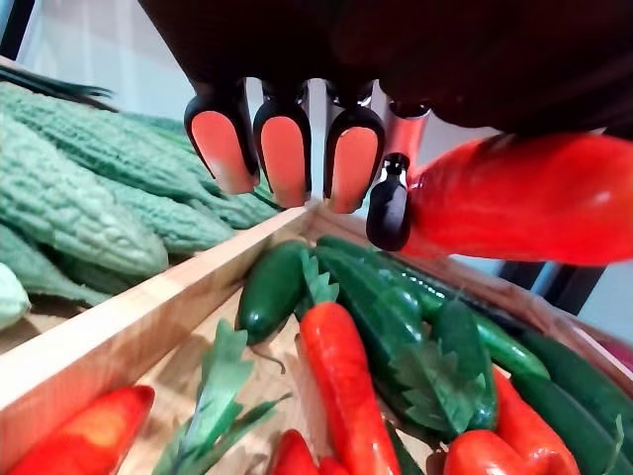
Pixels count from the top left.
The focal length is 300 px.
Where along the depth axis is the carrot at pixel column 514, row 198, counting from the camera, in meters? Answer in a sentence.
In this image, the depth of the carrot at pixel column 514, row 198 is roughly 0.08 meters.
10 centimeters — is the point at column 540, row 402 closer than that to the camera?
No.
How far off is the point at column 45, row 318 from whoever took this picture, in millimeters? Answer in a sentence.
The range from the camera to the point at column 45, row 318 is 168 millimeters.
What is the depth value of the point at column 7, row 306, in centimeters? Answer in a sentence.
From where the picture was taken, the point at column 7, row 306 is about 12 centimeters away.
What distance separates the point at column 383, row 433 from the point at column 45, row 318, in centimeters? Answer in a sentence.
Between the point at column 383, row 433 and the point at column 45, row 318, the distance is 19 centimeters.
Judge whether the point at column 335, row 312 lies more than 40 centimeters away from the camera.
No.
